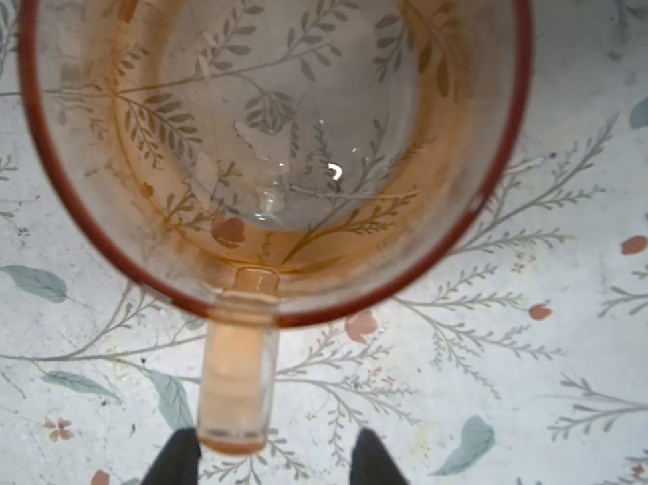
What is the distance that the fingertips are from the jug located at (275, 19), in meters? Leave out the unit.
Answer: 0.117
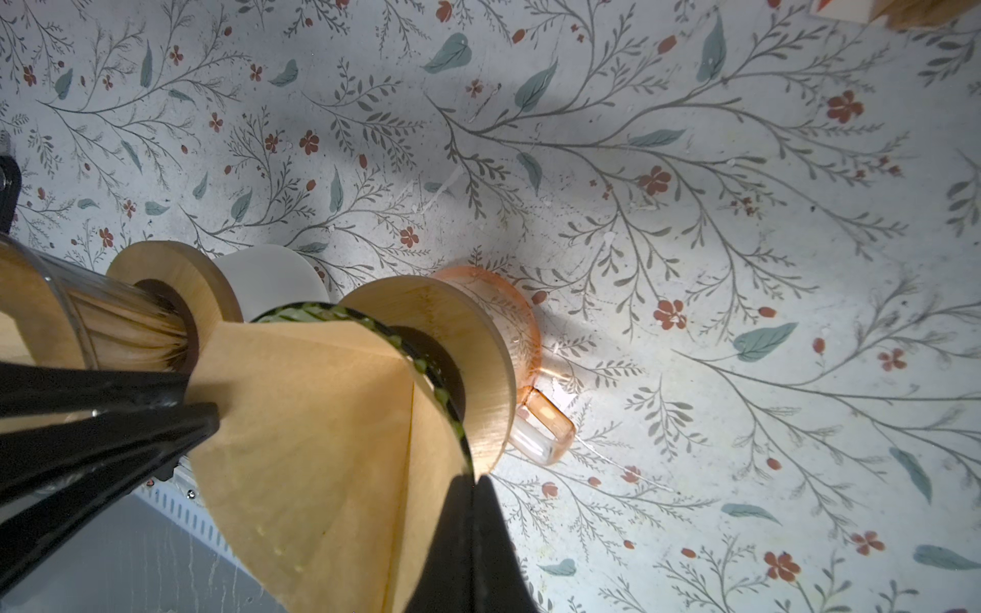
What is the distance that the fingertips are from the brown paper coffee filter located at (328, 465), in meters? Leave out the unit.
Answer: 0.067
